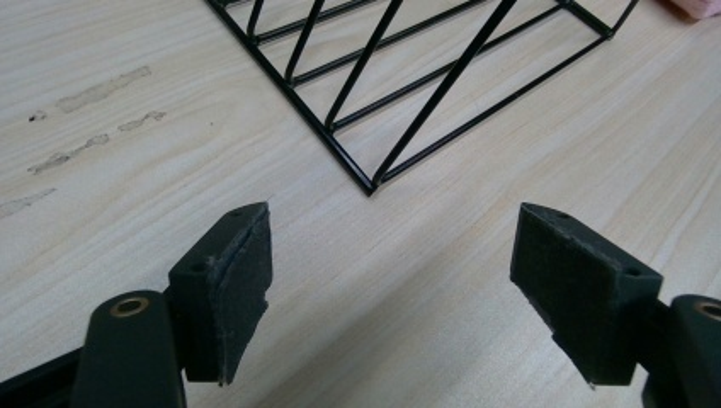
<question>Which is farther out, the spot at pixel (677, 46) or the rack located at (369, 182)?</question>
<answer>the spot at pixel (677, 46)</answer>
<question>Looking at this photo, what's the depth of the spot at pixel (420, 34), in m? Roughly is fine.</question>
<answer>0.20m</answer>
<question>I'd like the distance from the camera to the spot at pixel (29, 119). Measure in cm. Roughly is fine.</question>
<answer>15cm</answer>
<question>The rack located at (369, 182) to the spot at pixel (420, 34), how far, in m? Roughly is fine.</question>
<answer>0.10m</answer>
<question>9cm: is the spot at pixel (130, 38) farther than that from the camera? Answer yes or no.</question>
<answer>yes</answer>
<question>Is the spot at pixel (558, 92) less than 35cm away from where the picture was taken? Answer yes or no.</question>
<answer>yes</answer>
